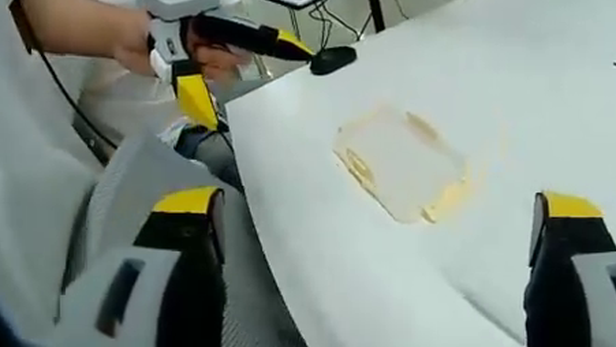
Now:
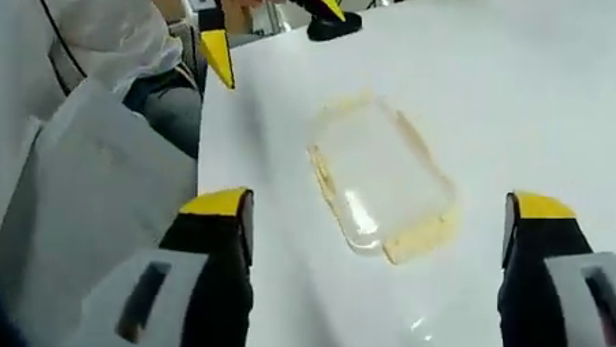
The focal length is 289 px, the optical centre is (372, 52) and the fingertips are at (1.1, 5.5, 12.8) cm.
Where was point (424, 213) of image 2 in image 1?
[447, 182]
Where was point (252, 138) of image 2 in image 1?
[287, 156]
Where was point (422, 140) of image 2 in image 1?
[431, 128]
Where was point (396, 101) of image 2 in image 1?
[404, 106]
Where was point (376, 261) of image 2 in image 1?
[417, 224]
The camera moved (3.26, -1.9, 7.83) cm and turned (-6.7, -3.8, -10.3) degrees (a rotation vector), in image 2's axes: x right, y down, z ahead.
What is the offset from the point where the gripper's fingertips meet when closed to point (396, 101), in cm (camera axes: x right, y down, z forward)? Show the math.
Same point in image 1: (404, 106)
Lens distortion: small
Corrected for the turn = (404, 106) rotated by (6.7, 3.8, 10.3) degrees = (416, 79)
Shift in y = 79 - 101 = -22 px
Pixels from centre = 79 - 52 = 27 px
Depth = (focal length * move down - pixels from centre * move ahead) / shift = (289 * (-1.9) - 27 * 7.83) / (-22) = (-549.1 - 211.41) / (-22) = -760.51 / (-22) = 34.6 cm
Right of the camera = (x - centre x) * depth / focal length = (396 - 372) * 34.6 / 289 = 2.9 cm
Down from the camera = (y - centre y) * depth / focal length = (101 - 52) * 34.6 / 289 = 5.9 cm
Offset = (right, down, depth) - fingertips = (2.9, 5.9, 34.6) - (1.1, 5.5, 12.8) = (1.8, 0.4, 21.8) cm
Between the fingers? no
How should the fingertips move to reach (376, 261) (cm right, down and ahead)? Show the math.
Same point in image 1: (417, 224)
Lens distortion: too large to triangulate
Depth ≈ 18.8 cm
Right of the camera ≈ 0.3 cm
Down from the camera ≈ 16.8 cm
Offset = (right, down, depth) - fingertips = (0.3, 16.8, 18.8) - (1.1, 5.5, 12.8) = (-0.8, 11.3, 6.0) cm
Between the fingers? no
